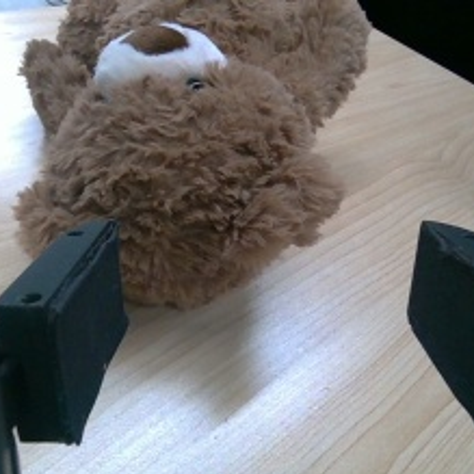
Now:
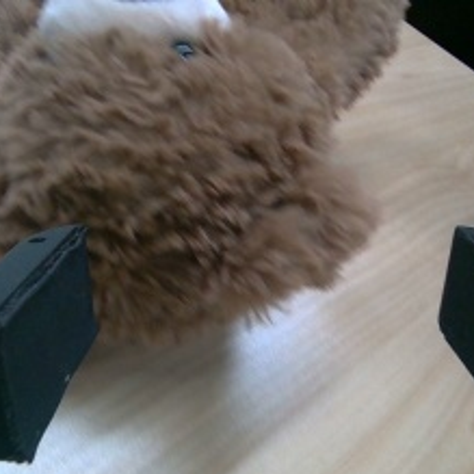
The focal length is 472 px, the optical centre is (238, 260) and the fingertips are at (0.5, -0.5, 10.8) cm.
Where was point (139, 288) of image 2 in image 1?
[176, 253]
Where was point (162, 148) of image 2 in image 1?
[186, 151]
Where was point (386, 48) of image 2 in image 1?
[356, 67]
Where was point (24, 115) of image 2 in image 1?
[92, 138]
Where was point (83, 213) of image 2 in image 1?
[135, 199]
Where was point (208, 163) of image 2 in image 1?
[217, 159]
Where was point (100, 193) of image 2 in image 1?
[146, 184]
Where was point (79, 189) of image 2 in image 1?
[132, 182]
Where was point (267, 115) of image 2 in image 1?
[256, 123]
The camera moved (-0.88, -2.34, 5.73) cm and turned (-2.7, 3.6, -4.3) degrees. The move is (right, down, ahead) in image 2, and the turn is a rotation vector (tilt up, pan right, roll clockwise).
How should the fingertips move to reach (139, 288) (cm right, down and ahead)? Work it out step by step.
Same point in image 1: (176, 253)
Lens distortion: small
Without the rotation = (176, 253) rotated by (2.7, -3.6, 4.3) degrees = (147, 225)
Parallax in y = 225 − 288 = -63 px
Pixels from centre = 225 − 260 = -35 px
Depth = (focal length × move down − pixels from centre × move ahead) / parallax = (472 × (-2.34) − (-35) × 5.73) / (-63) = (-1104.48 − (-200.55)) / (-63) = -903.93 / (-63) = 14.3 cm
Right of the camera = (x − centre x) × depth / focal length = (139 − 238) × 14.3 / 472 = -3.0 cm
Down from the camera = (y − centre y) × depth / focal length = (288 − 260) × 14.3 / 472 = 0.8 cm
From the fingertips = (right, down, depth) − fingertips = (-3.0, 0.8, 14.3) − (0.5, -0.5, 10.8) = (-3.5, 1.3, 3.5) cm
Is that point where the fingertips would close? no
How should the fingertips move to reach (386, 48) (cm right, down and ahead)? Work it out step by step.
Same point in image 1: (356, 67)
Lens distortion: small
Without the rotation = (356, 67) rotated by (2.7, -3.6, 4.3) degrees = (342, 52)
Parallax in x = 342 − 386 = -44 px
Pixels from centre = 342 − 238 = 104 px
Depth = (focal length × move right − pixels from centre × move ahead) / parallax = (472 × (-0.88) − 104 × 5.73) / (-44) = (-415.36 − 595.92) / (-44) = -1011.28 / (-44) = 23.0 cm
Right of the camera = (x − centre x) × depth / focal length = (386 − 238) × 23.0 / 472 = 7.2 cm
Down from the camera = (y − centre y) × depth / focal length = (48 − 260) × 23.0 / 472 = -10.3 cm
From the fingertips = (right, down, depth) − fingertips = (7.2, -10.3, 23.0) − (0.5, -0.5, 10.8) = (6.7, -9.8, 12.2) cm
Is that point where the fingertips would close? no
